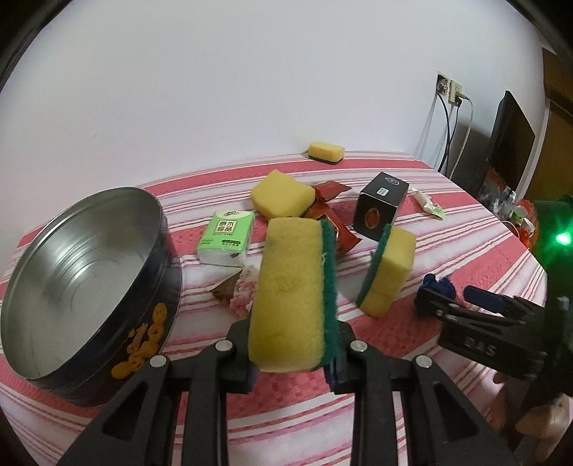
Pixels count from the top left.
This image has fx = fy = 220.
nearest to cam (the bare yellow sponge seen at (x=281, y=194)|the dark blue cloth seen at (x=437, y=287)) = dark blue cloth
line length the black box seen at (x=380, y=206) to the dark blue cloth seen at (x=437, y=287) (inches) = 4.2
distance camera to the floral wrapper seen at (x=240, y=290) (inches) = 6.9
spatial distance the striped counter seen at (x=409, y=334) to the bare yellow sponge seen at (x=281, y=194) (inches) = 8.0
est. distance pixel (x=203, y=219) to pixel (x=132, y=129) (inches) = 9.3
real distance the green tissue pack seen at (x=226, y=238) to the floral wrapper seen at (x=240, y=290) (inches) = 2.3
